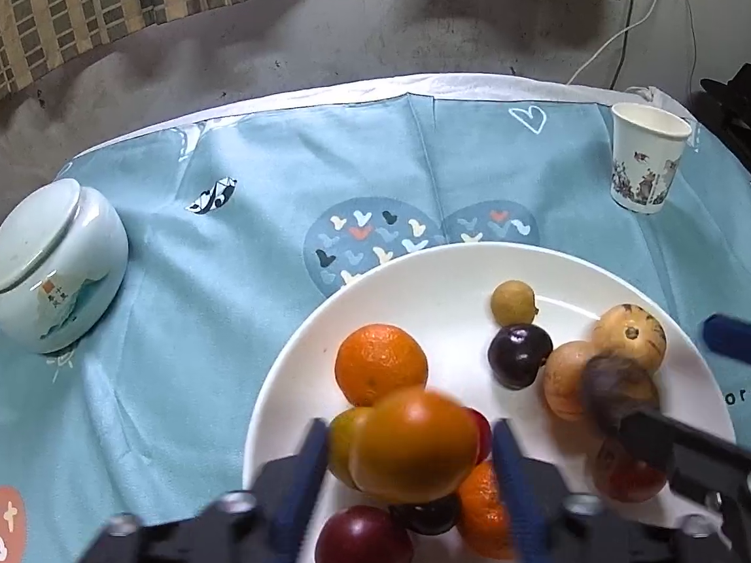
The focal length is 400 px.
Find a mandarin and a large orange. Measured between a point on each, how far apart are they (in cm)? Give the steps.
Mandarin: pixel (381, 364), depth ≈ 18.0 cm
Large orange: pixel (415, 446), depth ≈ 10.4 cm
Gap across the image ≈ 2.0 cm
Depth gap = 18.0 − 10.4 = 7.6 cm
Total distance = √(gap across the image² + depth gap²) = √(2.0² + 7.6²) = 7.9 cm
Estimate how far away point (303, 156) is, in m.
0.33
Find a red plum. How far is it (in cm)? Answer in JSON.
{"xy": [363, 548], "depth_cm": 13.5}
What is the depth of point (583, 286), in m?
0.23
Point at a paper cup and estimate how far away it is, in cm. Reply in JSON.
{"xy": [647, 158], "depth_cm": 25.8}
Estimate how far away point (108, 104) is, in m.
0.65
